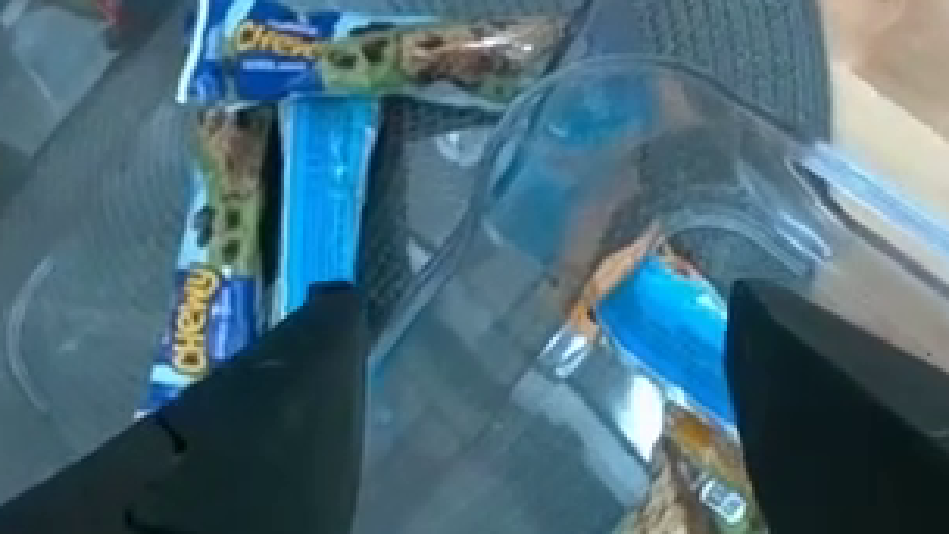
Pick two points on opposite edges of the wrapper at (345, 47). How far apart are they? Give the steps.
Real size ~ 11.5 cm
Edges: (190, 43), (558, 54)
Size in pixels = sqrt((558 - 190)**2 + (54 - 43)**2) = 368 px
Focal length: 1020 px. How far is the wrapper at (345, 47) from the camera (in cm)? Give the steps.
Depth = focal length * real size / size in pixels = 1020 * 11.5 / 368 = 31.9 cm
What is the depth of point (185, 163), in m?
0.351
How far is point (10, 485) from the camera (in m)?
0.356
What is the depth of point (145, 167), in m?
0.358
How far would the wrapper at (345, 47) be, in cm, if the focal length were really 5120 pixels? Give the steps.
Depth = focal length * real size / size in pixels = 5120 * 11.5 / 368 = 160.0 cm
